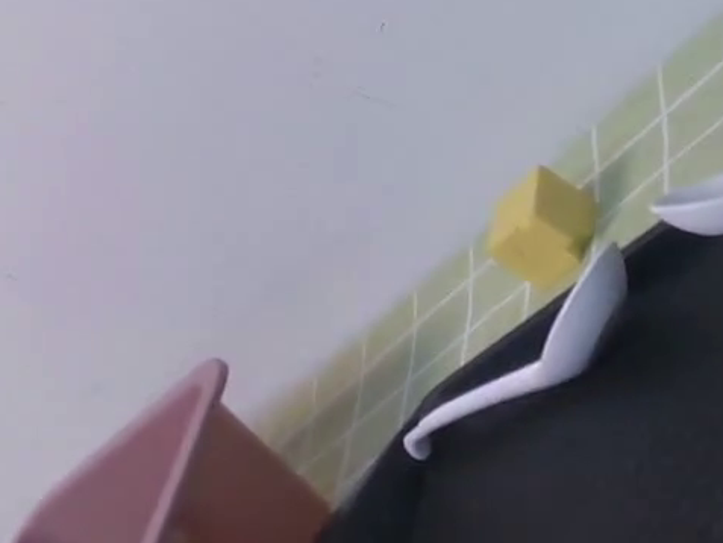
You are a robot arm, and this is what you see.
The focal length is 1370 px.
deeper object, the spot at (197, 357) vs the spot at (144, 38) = The spot at (197, 357).
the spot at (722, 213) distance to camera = 46.7 cm.
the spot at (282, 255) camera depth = 78.5 cm.
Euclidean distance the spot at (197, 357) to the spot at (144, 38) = 22.6 cm.
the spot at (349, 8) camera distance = 66.5 cm.
